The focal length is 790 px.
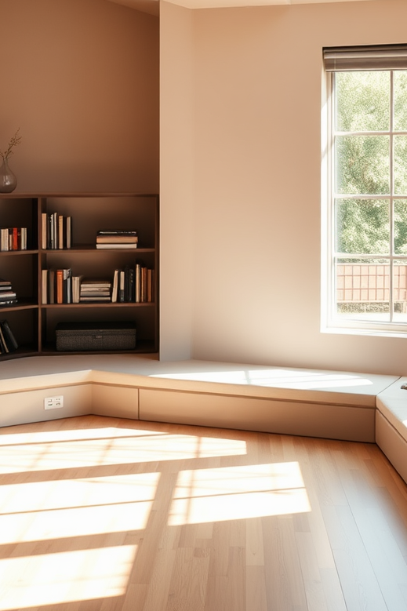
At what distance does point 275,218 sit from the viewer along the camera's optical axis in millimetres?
5607

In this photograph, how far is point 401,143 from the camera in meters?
5.38

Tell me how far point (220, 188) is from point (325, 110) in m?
0.94

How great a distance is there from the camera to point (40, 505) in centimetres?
399

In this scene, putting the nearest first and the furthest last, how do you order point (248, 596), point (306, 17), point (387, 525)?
point (248, 596), point (387, 525), point (306, 17)

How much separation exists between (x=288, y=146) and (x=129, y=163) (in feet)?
4.70

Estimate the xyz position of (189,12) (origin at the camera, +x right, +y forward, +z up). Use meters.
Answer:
(-0.11, 5.60, 2.15)

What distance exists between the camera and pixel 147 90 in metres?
6.19

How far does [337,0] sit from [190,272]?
2207 millimetres

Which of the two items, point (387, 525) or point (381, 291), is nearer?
point (387, 525)

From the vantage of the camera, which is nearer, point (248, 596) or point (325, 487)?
point (248, 596)

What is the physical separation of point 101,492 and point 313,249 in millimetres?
2321

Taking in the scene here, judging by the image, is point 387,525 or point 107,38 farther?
point 107,38

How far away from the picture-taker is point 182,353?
5901 millimetres

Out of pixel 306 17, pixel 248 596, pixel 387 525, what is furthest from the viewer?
pixel 306 17

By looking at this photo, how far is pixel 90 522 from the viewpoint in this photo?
12.4ft

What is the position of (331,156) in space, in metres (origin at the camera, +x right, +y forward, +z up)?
(0.92, 5.54, 1.07)

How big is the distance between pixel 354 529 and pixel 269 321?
2188mm

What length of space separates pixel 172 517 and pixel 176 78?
10.4 ft

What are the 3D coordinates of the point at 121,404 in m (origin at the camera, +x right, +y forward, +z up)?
(-0.56, 5.54, -0.67)

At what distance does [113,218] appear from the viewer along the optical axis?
6.29 m

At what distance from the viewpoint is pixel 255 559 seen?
135 inches

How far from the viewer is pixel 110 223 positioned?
630 centimetres
